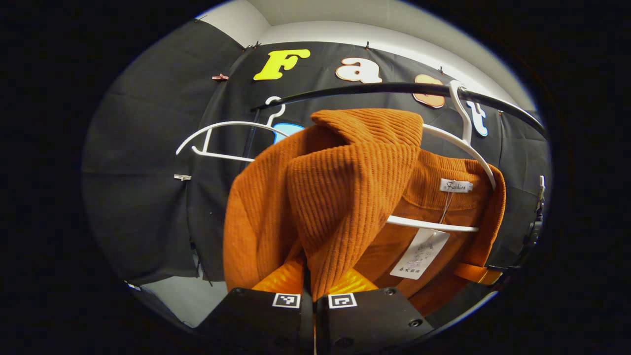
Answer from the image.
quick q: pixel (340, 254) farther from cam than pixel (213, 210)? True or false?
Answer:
false
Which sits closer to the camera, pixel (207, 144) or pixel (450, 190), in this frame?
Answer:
pixel (450, 190)
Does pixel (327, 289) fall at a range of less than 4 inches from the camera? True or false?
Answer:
true
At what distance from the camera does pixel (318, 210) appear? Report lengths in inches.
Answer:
3.5 inches
